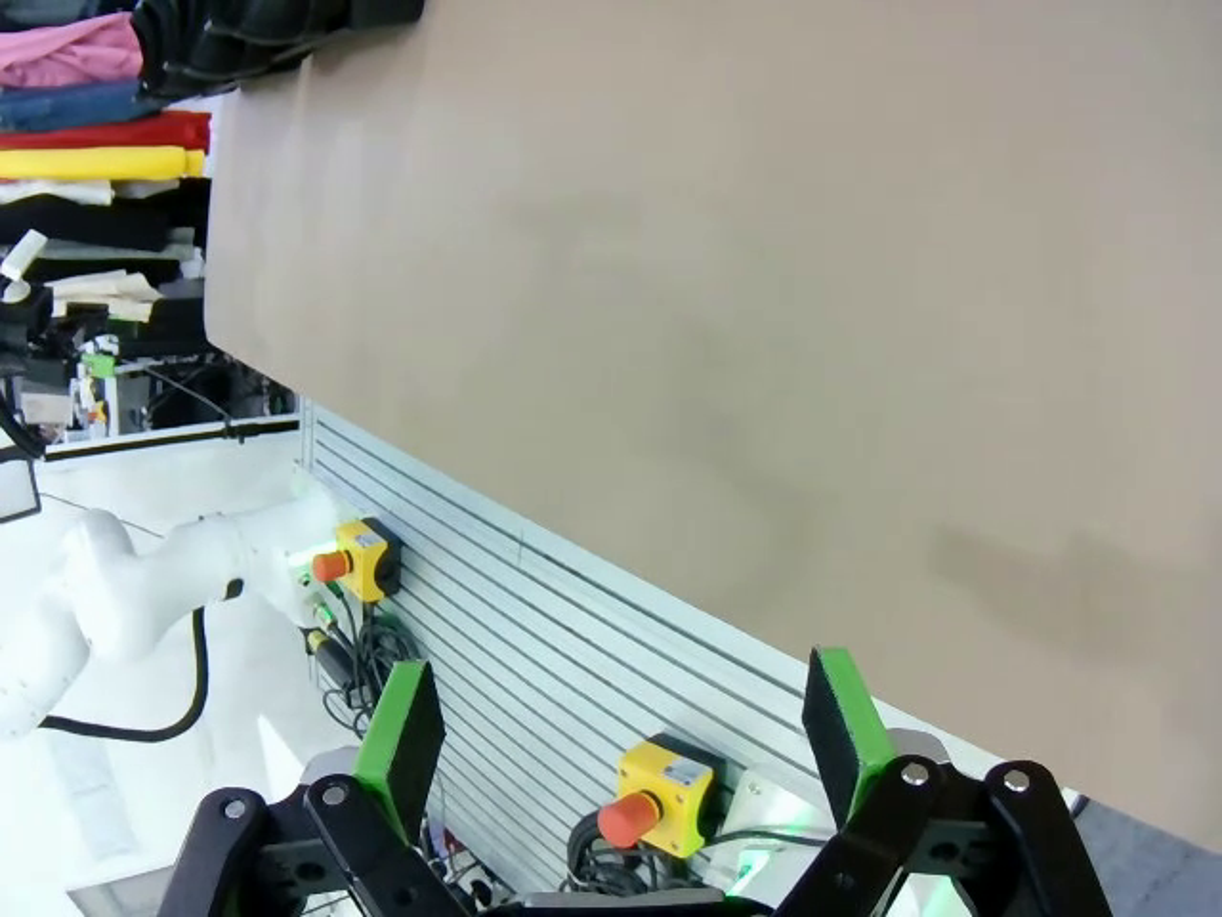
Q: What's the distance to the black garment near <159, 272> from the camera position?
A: 1650 mm.
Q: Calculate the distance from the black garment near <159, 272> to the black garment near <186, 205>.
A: 208 mm.
